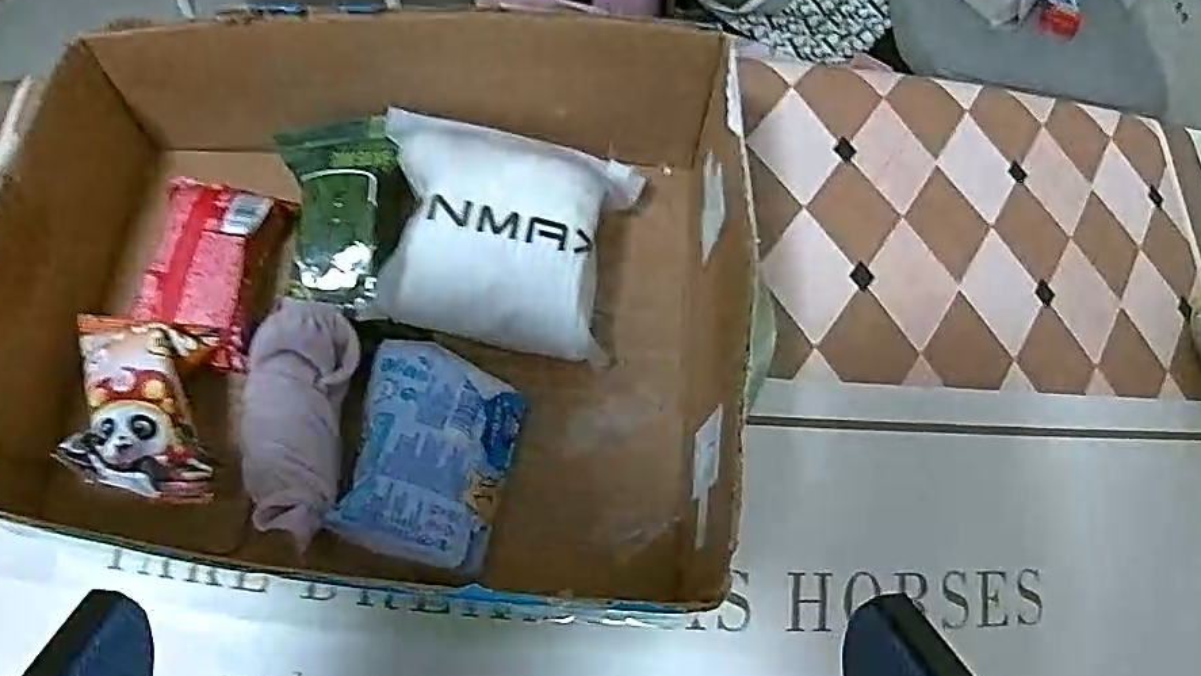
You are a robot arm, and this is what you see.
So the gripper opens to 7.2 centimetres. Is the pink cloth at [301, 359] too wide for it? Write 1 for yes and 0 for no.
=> 0
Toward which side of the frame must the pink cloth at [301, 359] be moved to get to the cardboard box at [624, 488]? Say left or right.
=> Right.
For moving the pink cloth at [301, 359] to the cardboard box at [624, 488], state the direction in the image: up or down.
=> Down.
